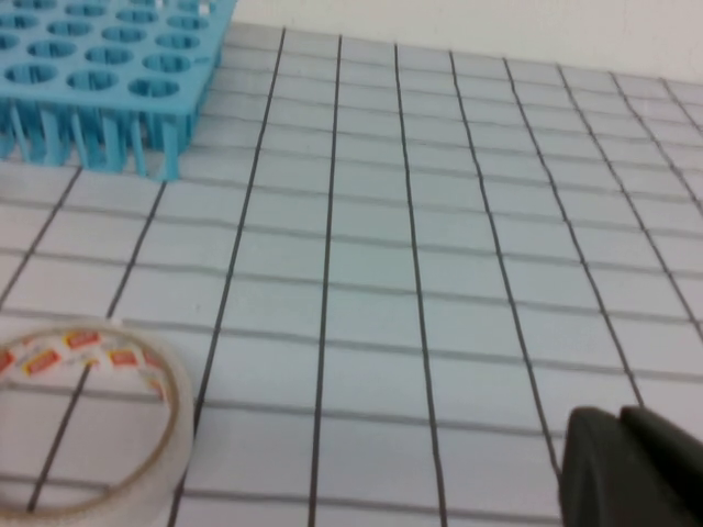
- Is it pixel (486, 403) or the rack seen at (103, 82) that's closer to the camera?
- pixel (486, 403)
